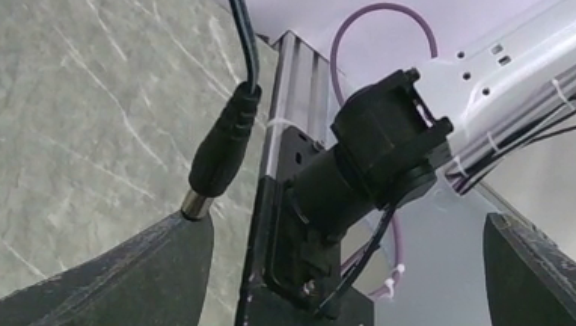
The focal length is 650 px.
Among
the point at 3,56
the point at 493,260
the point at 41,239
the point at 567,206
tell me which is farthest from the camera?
the point at 567,206

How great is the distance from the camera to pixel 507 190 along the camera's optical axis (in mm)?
1116

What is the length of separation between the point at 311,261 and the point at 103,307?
1.384ft

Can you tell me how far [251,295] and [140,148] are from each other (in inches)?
5.12

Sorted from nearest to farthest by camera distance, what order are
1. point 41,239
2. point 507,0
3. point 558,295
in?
point 558,295, point 41,239, point 507,0

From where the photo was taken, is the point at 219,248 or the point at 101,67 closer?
the point at 219,248

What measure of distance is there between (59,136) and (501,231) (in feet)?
1.193

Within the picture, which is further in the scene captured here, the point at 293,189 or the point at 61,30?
the point at 293,189

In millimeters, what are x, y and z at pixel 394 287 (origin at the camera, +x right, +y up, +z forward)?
(100, -114, 596)

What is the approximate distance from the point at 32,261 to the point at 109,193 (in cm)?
7.8

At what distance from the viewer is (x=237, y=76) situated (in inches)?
25.22

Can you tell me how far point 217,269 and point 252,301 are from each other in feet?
0.107

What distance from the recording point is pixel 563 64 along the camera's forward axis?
459 mm

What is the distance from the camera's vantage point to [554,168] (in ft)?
3.570

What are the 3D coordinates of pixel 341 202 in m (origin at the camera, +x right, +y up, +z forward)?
(0.044, -0.032, 0.521)

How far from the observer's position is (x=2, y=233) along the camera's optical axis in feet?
1.204

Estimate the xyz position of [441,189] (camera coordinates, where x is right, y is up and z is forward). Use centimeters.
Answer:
(19.8, -3.4, 82.0)

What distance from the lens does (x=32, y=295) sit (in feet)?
0.324

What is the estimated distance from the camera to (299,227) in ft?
1.751

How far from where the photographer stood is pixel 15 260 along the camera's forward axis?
0.362 meters

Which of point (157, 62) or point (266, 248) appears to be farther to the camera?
point (157, 62)

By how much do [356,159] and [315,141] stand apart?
0.171 m

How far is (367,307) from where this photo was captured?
545mm
